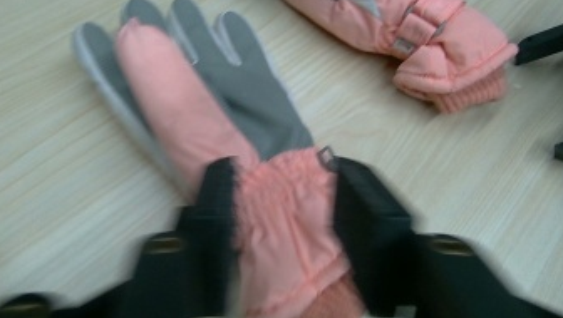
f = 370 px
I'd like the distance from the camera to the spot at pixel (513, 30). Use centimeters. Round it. About 33 centimeters
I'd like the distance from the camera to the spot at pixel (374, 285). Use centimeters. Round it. About 8 centimeters
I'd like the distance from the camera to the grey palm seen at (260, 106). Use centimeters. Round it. About 21 centimeters
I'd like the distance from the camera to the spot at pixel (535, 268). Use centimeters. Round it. About 23 centimeters
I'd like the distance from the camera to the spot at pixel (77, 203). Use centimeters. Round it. About 19 centimeters
